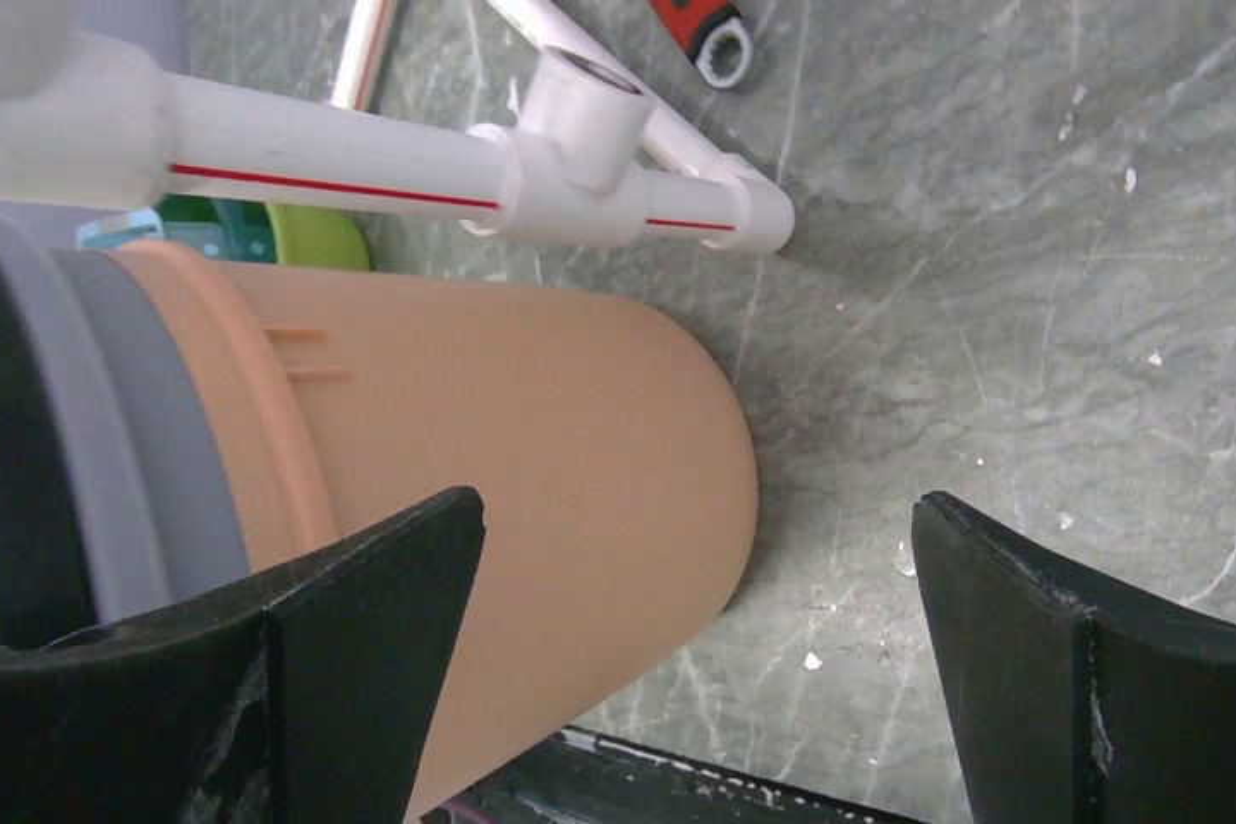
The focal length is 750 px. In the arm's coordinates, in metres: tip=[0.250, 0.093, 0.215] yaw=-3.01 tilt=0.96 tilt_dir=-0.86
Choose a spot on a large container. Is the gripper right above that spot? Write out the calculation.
Large container: pixel (395, 387)
Where the gripper would land: (1019, 410)
Error right in the picture: about -0.132 m
Error up in the picture: about 0.015 m
Picture right, in the arm's axes = (cos(yaw), sin(yaw)) = (cos(-3.01), sin(-3.01)) = (-0.991, -0.131)
Picture up, in the arm's axes = (-sin(yaw), cos(yaw)) = (0.131, -0.991)
Move = error right * picture right + error up * picture up = -0.132 * (-0.991, -0.131) + 0.015 * (0.131, -0.991) = (0.133, 0.002) m
New position = tip + move = (0.250, 0.093) + (0.133, 0.002) = (0.383, 0.095) m
Distance to move = sqrt(0.133^2 + 0.002^2) = 0.133 m
Lined up (within 0.02 m)? 0.133 >= 0.02, so no
